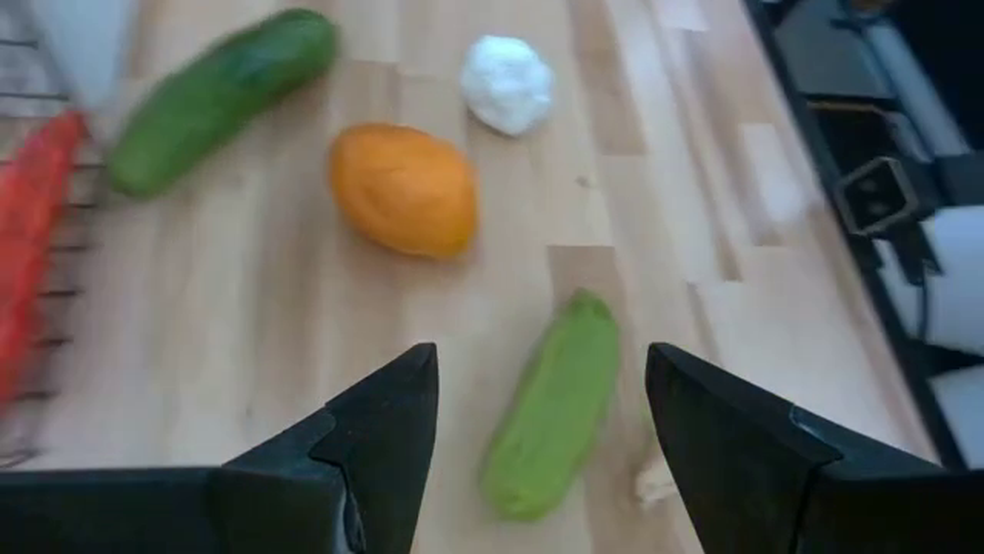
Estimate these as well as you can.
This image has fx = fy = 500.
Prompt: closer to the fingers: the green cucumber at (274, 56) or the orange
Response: orange

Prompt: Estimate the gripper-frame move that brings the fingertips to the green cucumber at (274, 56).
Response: 14.1 cm to the left, 8.1 cm up and 22.0 cm forward

